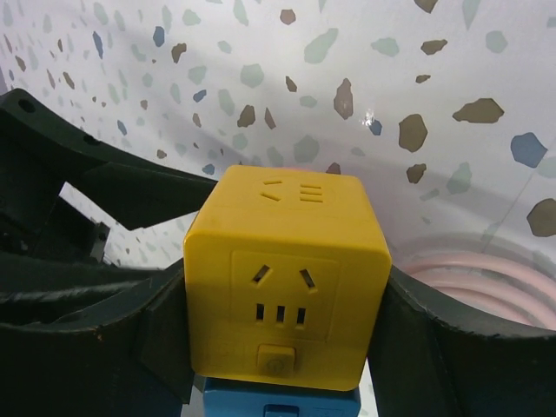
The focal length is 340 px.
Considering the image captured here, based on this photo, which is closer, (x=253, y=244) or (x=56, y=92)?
(x=253, y=244)

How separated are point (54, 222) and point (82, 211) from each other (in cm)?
32.9

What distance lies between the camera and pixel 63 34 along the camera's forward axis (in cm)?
32.6

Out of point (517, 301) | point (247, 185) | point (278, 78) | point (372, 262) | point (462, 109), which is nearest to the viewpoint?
point (372, 262)

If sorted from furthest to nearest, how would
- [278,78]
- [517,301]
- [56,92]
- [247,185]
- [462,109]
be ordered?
1. [56,92]
2. [278,78]
3. [517,301]
4. [462,109]
5. [247,185]

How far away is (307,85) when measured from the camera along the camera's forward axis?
195 millimetres

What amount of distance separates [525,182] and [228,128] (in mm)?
181

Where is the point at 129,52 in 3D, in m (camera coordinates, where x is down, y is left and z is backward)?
(-0.133, 0.128, -0.278)

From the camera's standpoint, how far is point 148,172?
0.192 metres

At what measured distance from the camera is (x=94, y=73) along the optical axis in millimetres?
322

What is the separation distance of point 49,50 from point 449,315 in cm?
44.4

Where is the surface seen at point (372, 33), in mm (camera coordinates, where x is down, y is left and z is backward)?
(-87, -42, -163)

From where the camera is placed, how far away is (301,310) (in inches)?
4.07

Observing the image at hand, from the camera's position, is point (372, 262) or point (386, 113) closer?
point (372, 262)

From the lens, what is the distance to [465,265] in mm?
182

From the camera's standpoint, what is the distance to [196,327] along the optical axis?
0.107m

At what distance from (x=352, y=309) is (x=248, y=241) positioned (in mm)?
38

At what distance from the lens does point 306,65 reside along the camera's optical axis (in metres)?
0.190

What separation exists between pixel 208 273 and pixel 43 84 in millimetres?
431

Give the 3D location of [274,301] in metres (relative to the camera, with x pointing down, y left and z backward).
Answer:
(0.026, 0.003, -0.102)

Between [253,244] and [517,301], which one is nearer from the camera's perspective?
[253,244]

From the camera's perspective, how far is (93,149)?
0.606 feet

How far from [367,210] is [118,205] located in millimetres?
160
